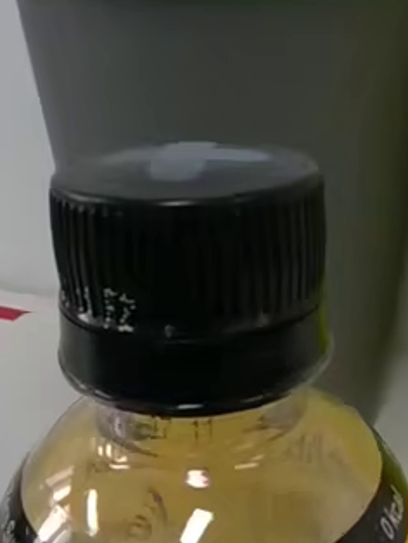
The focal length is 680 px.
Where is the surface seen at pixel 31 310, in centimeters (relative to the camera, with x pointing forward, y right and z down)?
(55.7, -13.7, 3.2)

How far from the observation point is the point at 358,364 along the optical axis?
1.117 ft

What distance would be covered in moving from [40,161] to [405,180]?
0.31 meters

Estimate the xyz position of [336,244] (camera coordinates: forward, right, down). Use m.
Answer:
(0.291, 0.057, -0.011)

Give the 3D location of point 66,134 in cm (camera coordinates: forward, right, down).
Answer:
(31.7, -6.1, -6.1)

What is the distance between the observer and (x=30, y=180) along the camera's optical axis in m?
0.54

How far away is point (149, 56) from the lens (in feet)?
0.87

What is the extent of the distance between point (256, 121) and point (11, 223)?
35.3 centimetres

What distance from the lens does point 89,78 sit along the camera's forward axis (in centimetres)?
28.6

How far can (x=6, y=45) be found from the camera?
498 mm

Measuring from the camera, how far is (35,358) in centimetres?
47.9

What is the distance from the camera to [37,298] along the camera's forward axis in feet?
1.90

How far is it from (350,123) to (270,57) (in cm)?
4.1

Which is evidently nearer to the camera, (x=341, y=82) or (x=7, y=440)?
(x=341, y=82)

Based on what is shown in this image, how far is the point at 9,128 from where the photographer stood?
52.5 cm

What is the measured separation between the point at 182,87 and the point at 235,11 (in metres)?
0.04

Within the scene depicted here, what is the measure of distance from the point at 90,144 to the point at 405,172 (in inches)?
5.45

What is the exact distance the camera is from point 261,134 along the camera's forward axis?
261mm

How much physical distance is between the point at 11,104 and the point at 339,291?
31.7 centimetres
